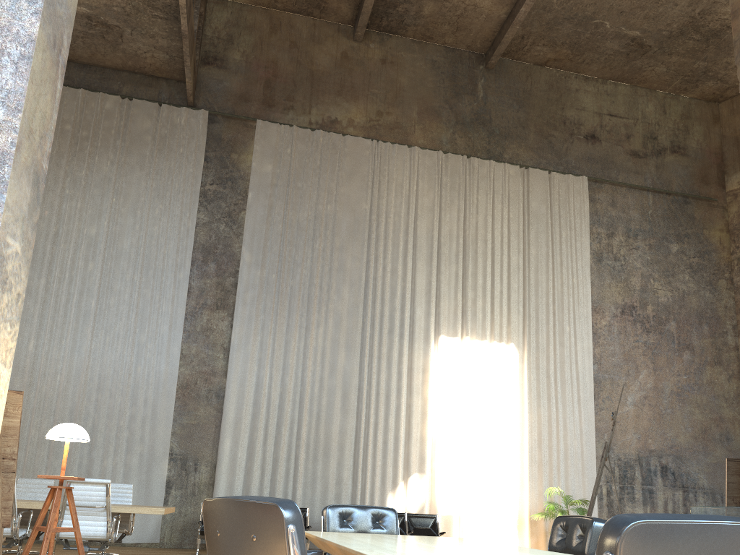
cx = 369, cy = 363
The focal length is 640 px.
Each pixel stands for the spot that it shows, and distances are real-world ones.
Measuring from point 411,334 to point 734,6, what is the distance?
767 cm

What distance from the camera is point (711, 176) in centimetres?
1592

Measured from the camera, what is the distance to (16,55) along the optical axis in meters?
3.80

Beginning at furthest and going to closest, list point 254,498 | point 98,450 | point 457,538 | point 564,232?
point 564,232
point 98,450
point 457,538
point 254,498

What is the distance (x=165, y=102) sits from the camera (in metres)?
13.0

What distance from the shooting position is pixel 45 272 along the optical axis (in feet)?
38.3

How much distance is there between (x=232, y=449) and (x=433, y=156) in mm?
7685

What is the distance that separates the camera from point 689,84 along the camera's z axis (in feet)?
51.9

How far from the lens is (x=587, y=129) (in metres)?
15.4

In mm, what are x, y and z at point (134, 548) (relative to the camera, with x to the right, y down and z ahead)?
(-4017, 3168, 10846)

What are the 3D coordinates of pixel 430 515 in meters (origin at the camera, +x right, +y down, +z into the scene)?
(1.10, 2.78, 11.61)

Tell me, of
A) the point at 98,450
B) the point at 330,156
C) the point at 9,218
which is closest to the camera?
the point at 9,218

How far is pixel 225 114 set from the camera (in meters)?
13.2

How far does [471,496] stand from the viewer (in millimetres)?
12647

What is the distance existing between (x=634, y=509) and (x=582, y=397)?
103 inches

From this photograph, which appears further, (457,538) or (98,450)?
(98,450)

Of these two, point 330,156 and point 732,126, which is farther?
point 732,126

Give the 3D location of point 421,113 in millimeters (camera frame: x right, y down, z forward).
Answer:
(1173, -5664, 14414)

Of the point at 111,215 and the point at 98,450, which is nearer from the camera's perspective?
the point at 98,450

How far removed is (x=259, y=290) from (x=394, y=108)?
5.40m

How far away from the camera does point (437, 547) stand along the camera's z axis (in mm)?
3037

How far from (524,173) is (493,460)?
6615 mm

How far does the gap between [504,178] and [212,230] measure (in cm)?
659
